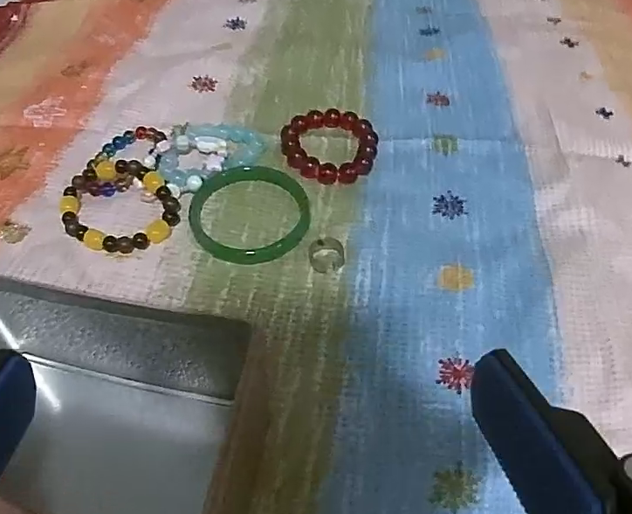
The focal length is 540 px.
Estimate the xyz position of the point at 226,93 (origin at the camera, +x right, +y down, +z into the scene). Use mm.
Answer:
(-71, -130, 412)

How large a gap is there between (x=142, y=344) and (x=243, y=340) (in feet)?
0.167

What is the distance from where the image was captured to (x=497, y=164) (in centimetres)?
35.3

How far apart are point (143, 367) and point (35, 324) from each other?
0.183ft

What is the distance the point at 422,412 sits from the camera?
241 mm

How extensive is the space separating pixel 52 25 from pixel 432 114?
0.433m

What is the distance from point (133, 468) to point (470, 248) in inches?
8.53

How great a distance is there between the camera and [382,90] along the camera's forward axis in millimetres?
413

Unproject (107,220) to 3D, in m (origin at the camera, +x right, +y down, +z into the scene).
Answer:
(-0.132, -0.022, 0.323)

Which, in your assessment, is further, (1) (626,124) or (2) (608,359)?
(1) (626,124)

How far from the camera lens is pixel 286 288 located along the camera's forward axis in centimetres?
29.2

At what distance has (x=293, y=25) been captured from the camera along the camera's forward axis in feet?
1.597

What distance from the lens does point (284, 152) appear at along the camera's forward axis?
0.364 metres

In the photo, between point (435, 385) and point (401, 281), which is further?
point (401, 281)

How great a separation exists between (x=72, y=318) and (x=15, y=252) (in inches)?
4.84

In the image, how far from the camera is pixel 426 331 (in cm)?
27.1

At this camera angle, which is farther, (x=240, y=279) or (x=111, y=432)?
(x=240, y=279)

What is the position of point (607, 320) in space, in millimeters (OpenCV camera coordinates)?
(165, 38, 270)

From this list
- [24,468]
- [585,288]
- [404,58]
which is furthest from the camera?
[404,58]

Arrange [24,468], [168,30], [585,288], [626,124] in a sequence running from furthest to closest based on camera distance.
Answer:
[168,30] → [626,124] → [585,288] → [24,468]

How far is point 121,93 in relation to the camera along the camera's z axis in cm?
41.5

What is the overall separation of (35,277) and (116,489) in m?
0.142

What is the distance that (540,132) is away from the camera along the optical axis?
375 millimetres
